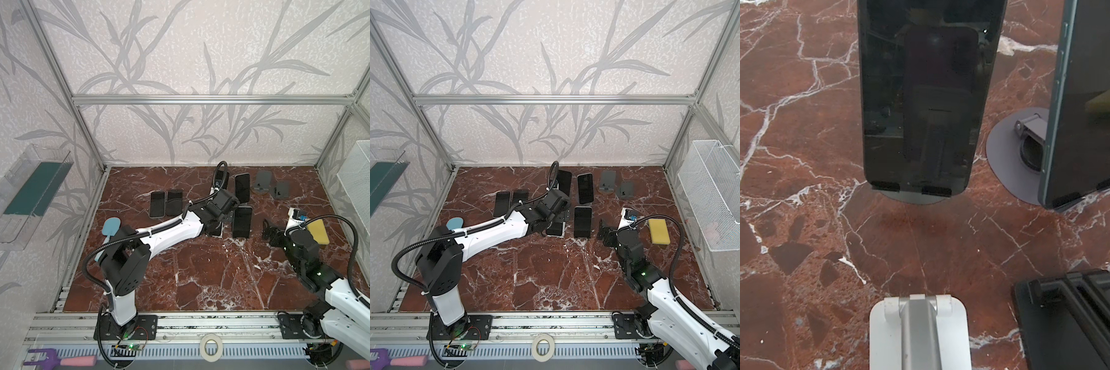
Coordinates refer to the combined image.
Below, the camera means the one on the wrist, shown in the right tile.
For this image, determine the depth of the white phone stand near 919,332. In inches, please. 7.6 in, roughly.
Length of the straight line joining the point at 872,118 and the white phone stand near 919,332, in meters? roughly 0.121 m
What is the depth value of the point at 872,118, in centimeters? It's roughly 20.5 cm from the lens.
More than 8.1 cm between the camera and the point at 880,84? yes
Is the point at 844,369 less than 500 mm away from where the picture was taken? yes
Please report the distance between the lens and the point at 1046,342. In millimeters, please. It's 225 mm away.
